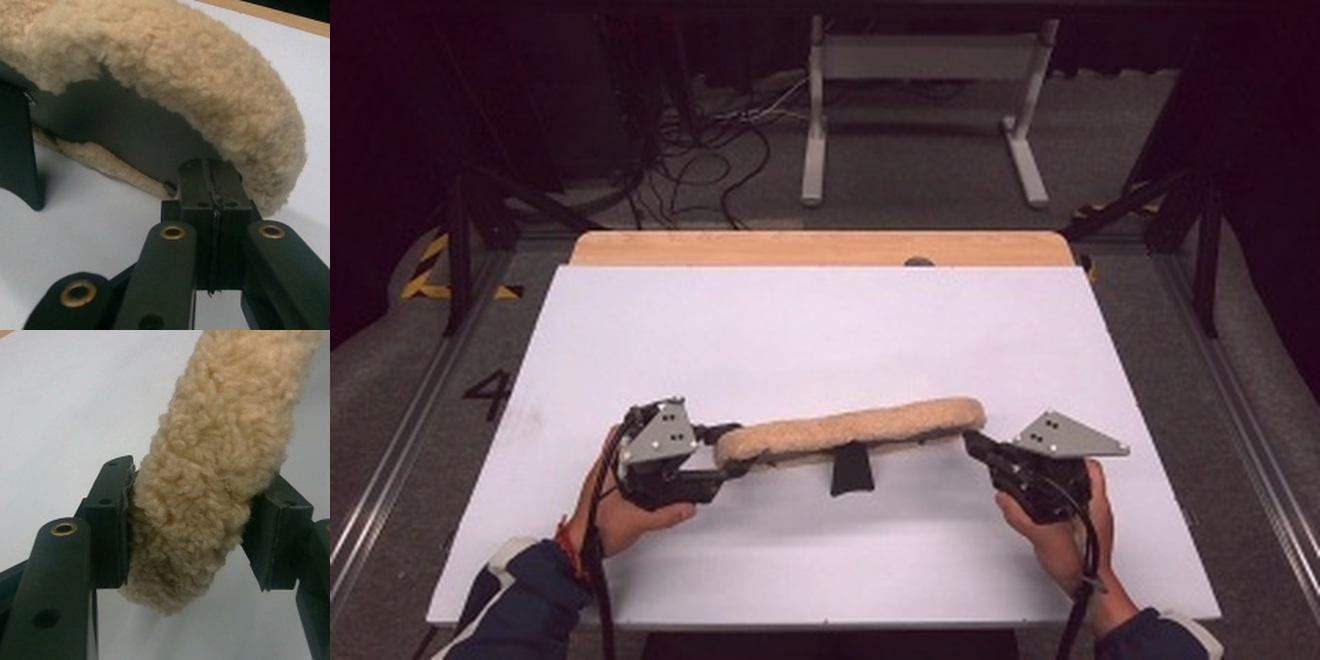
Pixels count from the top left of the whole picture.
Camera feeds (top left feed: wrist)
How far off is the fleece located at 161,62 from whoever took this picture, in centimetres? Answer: ~9.5 cm
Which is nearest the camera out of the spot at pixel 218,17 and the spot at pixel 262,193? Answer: The spot at pixel 262,193
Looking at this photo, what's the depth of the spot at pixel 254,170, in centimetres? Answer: ~10.0 cm
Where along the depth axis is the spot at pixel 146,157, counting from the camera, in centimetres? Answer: ~16.9 cm
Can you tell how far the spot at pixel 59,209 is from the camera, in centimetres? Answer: ~18.8 cm
